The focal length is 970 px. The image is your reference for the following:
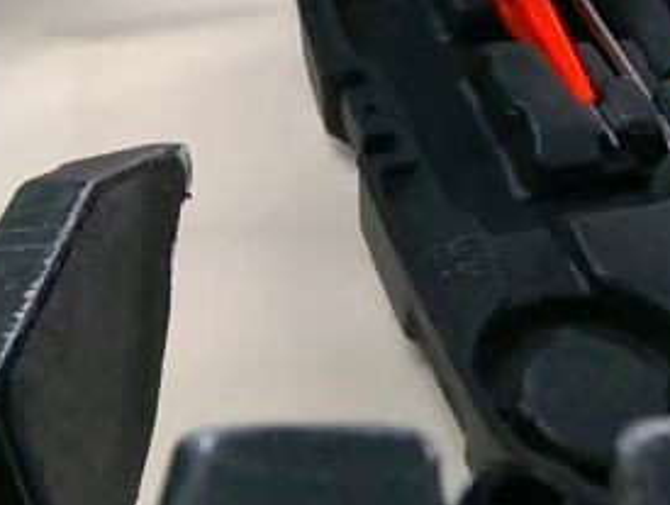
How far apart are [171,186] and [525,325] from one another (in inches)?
5.68

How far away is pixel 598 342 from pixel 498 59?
0.330ft

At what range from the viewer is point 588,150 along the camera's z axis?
0.870ft

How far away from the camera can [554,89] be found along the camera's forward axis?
277mm

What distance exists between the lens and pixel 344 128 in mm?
276

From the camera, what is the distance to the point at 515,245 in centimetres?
24.5

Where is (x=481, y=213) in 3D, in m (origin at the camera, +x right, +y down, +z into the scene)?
(0.040, -0.011, 0.263)

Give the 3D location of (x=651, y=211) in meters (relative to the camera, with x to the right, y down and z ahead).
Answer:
(0.082, -0.011, 0.244)

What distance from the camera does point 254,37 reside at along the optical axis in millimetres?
312

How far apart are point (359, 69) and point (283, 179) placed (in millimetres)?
37

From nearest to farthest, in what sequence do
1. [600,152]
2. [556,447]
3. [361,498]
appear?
[361,498] → [556,447] → [600,152]

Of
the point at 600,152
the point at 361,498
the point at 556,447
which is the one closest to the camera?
the point at 361,498

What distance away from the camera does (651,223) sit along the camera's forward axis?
0.242m

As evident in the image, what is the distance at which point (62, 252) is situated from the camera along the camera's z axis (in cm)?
7.1

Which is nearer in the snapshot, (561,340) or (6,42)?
(561,340)

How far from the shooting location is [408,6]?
1.048ft

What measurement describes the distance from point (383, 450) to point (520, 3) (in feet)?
0.894

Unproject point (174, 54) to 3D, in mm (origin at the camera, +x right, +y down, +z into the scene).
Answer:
(-50, -62, 303)

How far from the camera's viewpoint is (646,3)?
12.21 inches

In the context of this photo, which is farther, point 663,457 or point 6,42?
point 6,42

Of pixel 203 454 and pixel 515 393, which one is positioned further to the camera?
pixel 515 393

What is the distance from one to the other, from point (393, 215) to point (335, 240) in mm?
29
